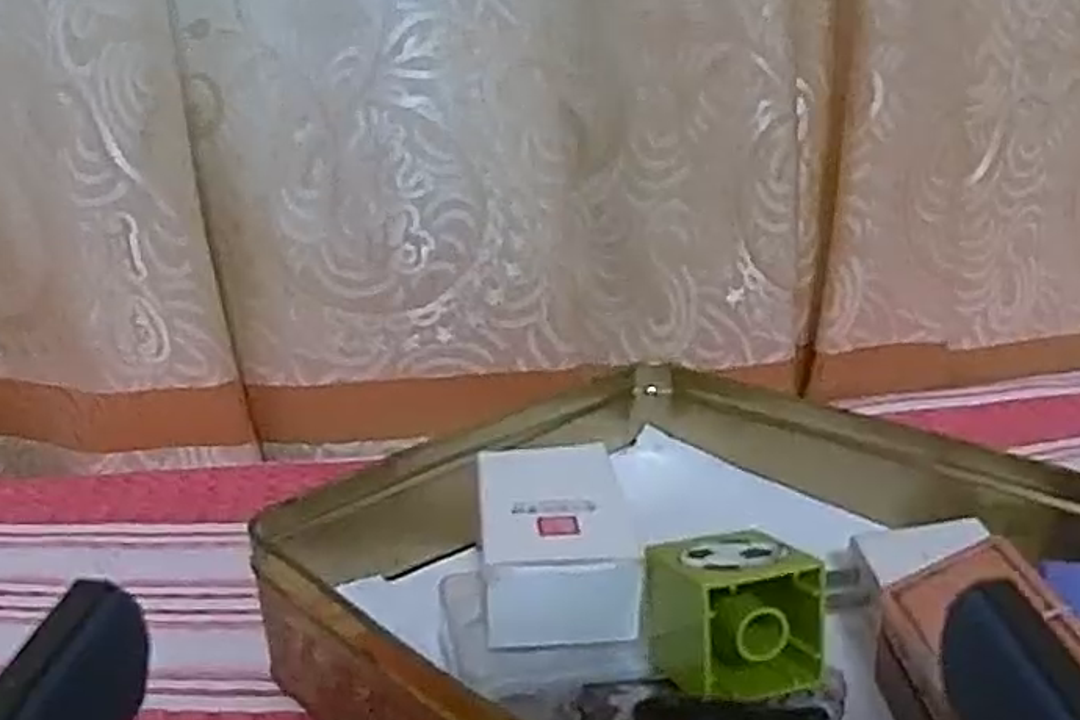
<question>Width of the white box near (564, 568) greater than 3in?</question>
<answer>No.</answer>
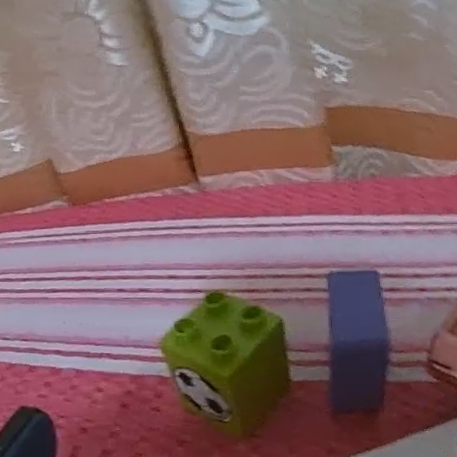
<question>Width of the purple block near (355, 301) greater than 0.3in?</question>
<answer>Yes.</answer>
